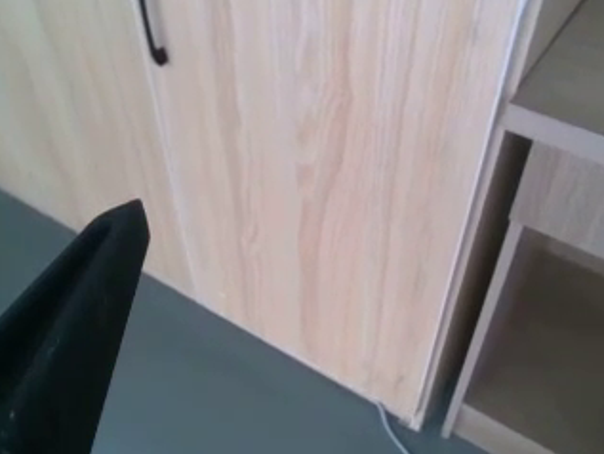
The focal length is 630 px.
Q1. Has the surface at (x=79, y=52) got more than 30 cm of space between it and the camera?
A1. yes

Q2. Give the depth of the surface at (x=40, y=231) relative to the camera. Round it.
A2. 128 cm

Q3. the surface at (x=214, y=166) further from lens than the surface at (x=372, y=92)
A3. yes

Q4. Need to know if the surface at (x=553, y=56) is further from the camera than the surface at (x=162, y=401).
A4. no

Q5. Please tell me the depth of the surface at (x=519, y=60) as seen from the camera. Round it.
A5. 52 cm

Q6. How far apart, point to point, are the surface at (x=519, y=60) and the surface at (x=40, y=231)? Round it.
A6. 104 cm

